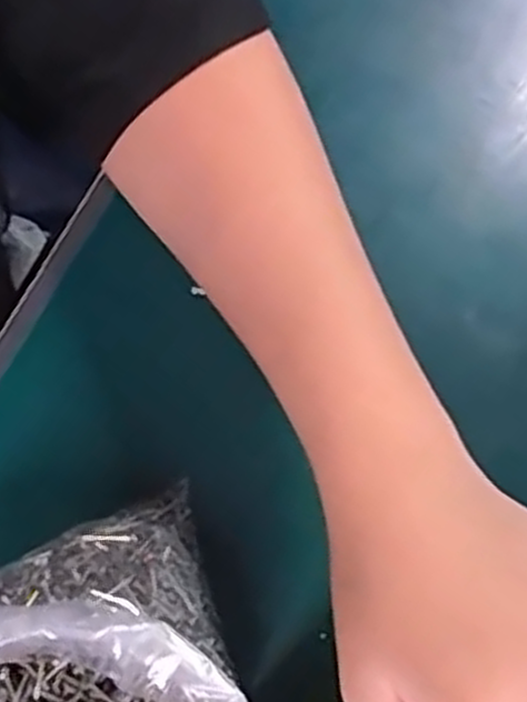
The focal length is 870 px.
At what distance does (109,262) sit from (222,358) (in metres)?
0.06

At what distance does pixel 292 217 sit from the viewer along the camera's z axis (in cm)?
30.3

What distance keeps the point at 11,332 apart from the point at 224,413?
92mm

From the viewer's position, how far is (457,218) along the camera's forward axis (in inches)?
14.98

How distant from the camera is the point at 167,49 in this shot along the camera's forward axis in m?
0.30

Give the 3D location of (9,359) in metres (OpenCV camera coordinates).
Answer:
(-0.102, 0.003, 0.343)

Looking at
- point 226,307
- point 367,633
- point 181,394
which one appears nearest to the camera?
point 367,633

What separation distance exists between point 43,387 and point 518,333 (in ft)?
0.65

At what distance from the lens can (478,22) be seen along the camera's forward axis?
39.4 cm

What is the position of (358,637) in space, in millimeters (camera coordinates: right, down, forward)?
(27, 83, 255)

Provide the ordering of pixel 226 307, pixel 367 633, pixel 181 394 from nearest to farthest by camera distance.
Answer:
1. pixel 367 633
2. pixel 226 307
3. pixel 181 394

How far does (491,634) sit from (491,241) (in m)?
0.19

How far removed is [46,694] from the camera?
270 mm

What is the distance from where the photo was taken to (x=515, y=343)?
0.38m

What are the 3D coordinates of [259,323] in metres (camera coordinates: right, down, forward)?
(-0.002, -0.009, 0.302)

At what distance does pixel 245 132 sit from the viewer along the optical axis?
30.8cm

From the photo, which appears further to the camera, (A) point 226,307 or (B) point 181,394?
(B) point 181,394

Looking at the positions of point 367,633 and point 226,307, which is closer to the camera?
point 367,633

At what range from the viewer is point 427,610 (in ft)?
0.79

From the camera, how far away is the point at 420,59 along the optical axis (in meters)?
0.39

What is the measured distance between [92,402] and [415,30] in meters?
0.21

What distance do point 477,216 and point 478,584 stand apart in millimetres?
187
